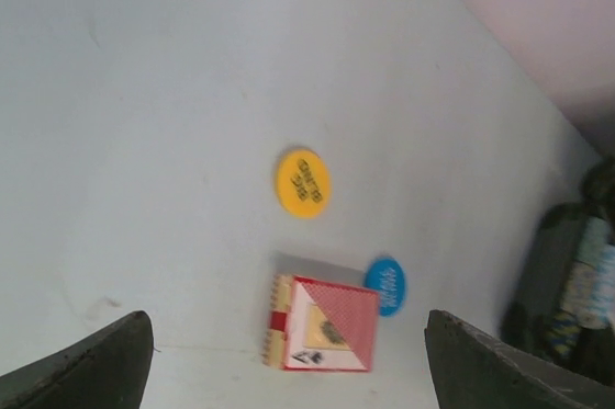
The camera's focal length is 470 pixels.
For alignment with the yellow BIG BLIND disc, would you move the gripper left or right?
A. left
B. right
B
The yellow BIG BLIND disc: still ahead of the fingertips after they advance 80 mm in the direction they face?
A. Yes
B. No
A
